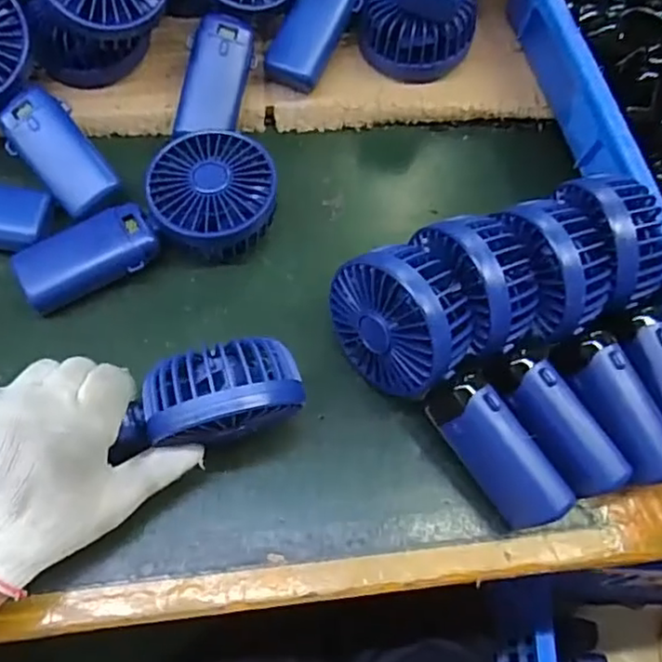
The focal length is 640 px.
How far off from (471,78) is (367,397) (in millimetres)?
283

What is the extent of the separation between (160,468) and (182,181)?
19.6cm

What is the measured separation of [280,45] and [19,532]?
382 millimetres

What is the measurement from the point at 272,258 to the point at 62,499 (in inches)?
8.84

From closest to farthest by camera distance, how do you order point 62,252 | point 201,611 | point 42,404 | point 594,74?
point 42,404 < point 201,611 < point 62,252 < point 594,74

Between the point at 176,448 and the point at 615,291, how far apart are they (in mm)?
277

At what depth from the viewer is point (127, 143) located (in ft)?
1.598

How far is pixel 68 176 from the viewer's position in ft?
1.410

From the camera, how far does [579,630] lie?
96.0 centimetres

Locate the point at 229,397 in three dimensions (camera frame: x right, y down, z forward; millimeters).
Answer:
(-52, 34, 321)

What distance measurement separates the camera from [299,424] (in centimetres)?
40.3

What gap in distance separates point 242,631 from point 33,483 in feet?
1.142

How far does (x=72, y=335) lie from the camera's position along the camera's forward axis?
0.410 m

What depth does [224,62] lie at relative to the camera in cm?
46.9

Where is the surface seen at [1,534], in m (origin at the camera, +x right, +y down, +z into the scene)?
(-0.159, 0.098, 0.292)

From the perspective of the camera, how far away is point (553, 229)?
15.08 inches

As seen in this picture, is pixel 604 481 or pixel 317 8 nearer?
pixel 604 481

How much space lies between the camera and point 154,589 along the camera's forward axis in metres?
0.350

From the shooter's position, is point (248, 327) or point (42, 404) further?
point (248, 327)

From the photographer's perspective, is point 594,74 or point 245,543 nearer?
point 245,543

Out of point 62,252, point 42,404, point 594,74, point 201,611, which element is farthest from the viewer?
point 594,74

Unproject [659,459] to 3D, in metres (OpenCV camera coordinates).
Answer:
(0.182, 0.072, 0.369)

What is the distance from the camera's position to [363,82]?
1.682ft
